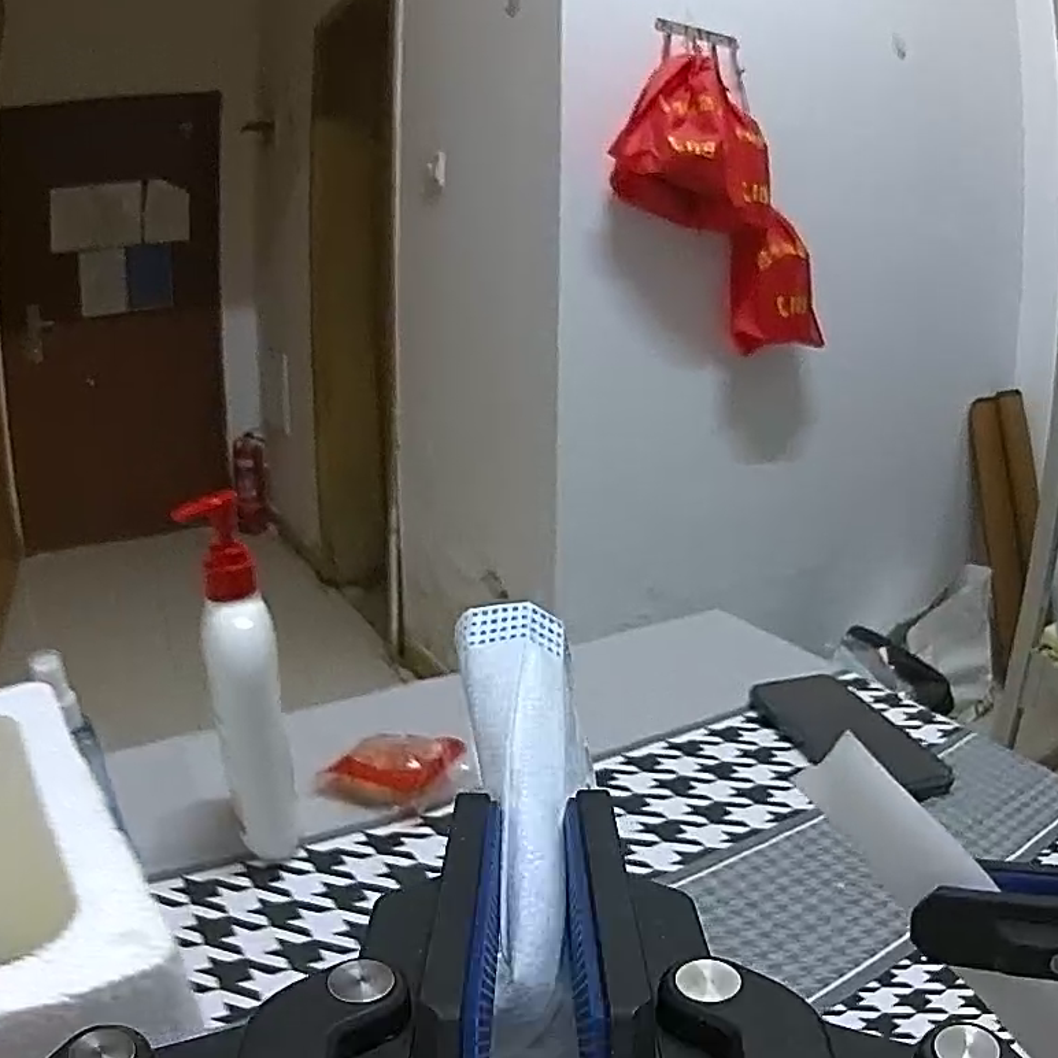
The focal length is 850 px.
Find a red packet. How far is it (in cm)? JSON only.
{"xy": [392, 764], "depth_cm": 50.2}
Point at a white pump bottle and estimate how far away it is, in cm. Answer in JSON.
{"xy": [247, 716], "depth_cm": 41.0}
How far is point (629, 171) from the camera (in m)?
1.328
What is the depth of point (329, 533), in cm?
299.9
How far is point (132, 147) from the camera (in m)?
3.079
